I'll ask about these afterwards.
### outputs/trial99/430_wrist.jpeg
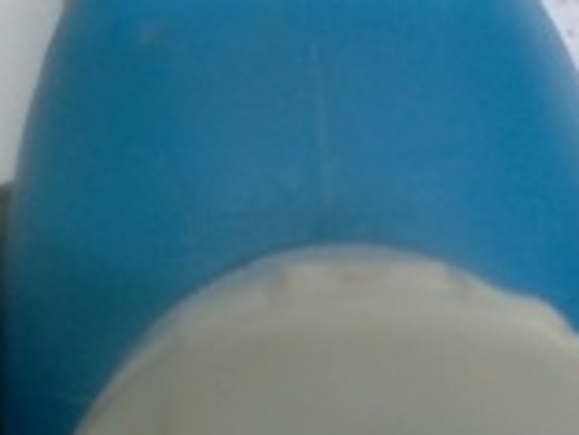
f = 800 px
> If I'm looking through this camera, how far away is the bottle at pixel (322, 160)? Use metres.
Close to 0.079 meters.
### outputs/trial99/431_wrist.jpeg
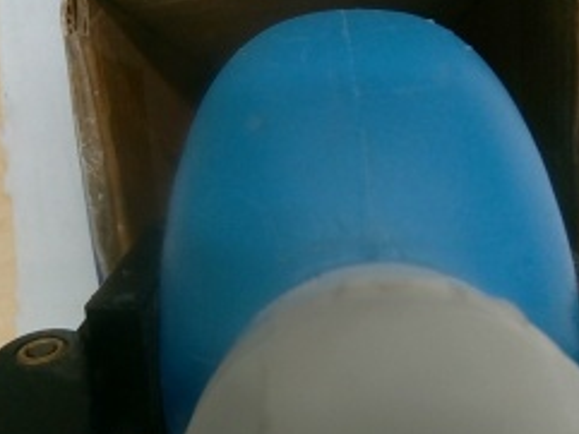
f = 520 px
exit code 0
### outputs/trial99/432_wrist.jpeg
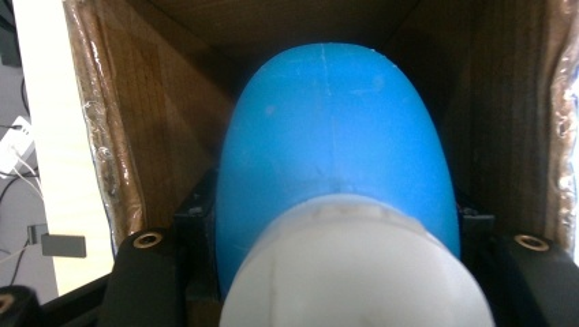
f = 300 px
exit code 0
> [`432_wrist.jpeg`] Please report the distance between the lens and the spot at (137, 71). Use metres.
Estimated at 0.079 meters.
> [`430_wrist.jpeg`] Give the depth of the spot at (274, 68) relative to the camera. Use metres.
Looks like 0.083 meters.
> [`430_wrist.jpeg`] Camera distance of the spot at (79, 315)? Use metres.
About 0.080 meters from the camera.
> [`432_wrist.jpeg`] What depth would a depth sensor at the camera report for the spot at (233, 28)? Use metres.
Its depth is about 0.113 meters.
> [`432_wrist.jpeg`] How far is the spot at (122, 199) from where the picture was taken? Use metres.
0.071 meters or so.
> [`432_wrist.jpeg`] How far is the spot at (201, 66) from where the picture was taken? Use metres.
Around 0.119 meters.
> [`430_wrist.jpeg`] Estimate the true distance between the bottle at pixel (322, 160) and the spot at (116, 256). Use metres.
It comes to 0.023 meters.
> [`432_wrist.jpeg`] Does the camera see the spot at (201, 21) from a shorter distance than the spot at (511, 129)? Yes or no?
No
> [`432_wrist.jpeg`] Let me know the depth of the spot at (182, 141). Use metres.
It's 0.100 meters away.
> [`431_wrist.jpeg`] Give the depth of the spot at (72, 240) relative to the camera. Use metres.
0.280 meters, roughly.
